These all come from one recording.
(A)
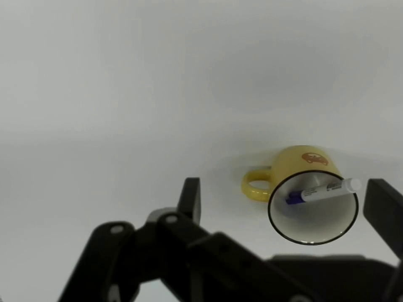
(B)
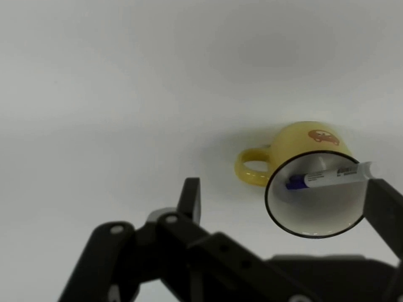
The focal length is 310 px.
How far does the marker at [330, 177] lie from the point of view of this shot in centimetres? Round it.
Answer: about 28 cm
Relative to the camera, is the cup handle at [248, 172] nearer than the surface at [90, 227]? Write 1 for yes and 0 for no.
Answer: 1
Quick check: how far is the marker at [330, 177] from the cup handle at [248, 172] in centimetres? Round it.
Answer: about 8 cm
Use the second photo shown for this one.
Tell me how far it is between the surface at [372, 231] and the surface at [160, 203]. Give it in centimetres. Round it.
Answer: about 29 cm
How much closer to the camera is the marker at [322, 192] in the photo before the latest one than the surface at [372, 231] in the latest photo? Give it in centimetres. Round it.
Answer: 6 cm
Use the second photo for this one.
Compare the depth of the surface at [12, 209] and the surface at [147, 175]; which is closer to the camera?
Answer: the surface at [147, 175]
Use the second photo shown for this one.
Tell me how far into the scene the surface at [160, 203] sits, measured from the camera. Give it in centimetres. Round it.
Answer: about 43 cm
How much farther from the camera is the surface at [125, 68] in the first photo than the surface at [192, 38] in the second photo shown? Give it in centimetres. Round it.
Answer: 8 cm
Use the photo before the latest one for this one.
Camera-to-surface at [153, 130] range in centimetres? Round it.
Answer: about 42 cm
